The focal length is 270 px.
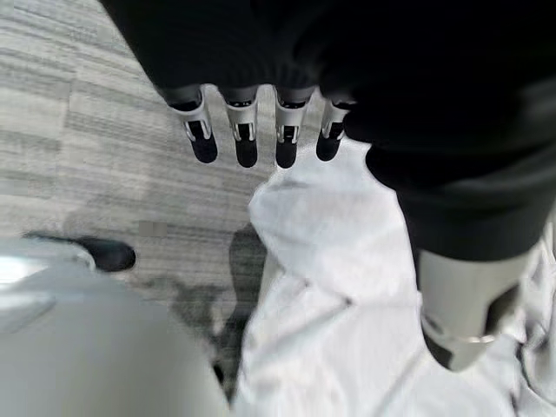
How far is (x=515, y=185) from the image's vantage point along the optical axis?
40 mm

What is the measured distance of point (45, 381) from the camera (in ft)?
0.480

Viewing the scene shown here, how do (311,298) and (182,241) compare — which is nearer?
(311,298)

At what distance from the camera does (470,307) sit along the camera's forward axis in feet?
0.189

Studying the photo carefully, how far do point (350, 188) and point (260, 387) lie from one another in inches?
9.29

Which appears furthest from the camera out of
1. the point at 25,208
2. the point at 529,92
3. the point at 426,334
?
the point at 25,208

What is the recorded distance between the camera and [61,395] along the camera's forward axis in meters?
0.144

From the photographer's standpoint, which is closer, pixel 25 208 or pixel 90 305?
pixel 90 305

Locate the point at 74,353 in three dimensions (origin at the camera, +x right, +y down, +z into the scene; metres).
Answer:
(-0.125, 0.078, 0.164)

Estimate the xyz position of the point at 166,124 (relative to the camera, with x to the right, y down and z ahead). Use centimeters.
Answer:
(-24.7, -21.1, 58.1)

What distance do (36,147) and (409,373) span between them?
27.27 inches

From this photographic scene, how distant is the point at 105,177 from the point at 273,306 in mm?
451

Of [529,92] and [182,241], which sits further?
[182,241]

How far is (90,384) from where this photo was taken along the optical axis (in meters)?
0.153

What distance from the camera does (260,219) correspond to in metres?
0.377

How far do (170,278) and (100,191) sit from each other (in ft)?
0.718

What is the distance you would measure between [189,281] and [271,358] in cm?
35.7

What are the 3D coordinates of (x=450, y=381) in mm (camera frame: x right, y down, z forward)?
(194, 183, 313)

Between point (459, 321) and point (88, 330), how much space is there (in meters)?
0.211

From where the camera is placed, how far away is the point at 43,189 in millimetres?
500

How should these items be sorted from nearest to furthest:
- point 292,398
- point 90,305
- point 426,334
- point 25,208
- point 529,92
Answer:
point 529,92, point 426,334, point 90,305, point 292,398, point 25,208

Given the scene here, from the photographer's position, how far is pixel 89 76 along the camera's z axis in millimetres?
532

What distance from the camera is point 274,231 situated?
0.342 meters
